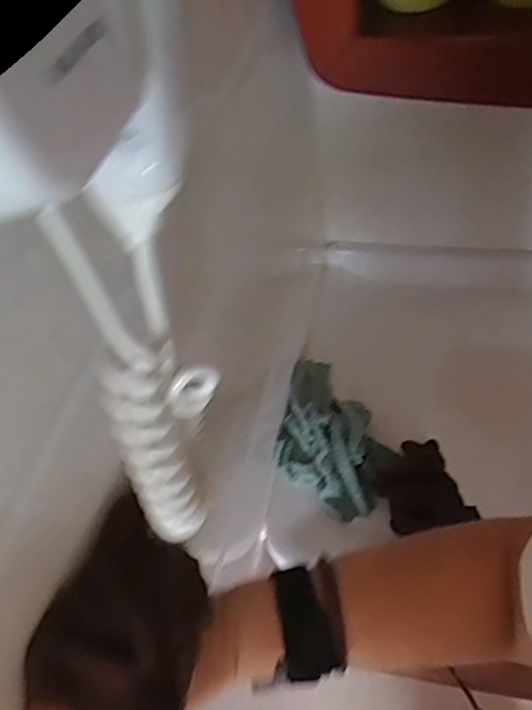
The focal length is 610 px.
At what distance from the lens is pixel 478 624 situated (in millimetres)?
371

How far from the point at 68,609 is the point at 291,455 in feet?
1.469

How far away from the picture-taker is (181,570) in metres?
0.375

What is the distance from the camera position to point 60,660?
0.279 metres

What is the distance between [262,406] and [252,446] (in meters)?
0.050

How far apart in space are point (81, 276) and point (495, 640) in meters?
0.324

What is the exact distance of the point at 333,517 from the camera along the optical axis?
68.2cm

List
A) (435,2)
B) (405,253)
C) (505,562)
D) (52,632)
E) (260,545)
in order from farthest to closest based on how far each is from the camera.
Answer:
(405,253) → (260,545) → (435,2) → (505,562) → (52,632)

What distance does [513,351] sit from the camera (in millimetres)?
855

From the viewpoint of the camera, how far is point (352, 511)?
26.90 inches

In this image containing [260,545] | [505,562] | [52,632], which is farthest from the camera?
[260,545]

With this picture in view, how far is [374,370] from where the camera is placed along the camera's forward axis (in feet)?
2.996

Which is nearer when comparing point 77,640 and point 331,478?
point 77,640

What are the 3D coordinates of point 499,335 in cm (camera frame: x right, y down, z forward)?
(33.8, -2.7, 86.1)

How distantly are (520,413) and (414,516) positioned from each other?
307 mm

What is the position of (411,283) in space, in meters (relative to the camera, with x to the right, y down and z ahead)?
(0.215, -0.106, 0.884)

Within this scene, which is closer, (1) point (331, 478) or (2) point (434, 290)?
(1) point (331, 478)

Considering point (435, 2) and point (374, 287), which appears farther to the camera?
point (374, 287)

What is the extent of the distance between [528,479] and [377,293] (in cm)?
34.0

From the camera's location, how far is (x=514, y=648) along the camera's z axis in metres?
0.361

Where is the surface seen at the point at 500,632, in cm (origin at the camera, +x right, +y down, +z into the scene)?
(14.3, 16.9, 36.6)

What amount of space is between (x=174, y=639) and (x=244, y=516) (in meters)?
0.343

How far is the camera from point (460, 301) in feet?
2.862
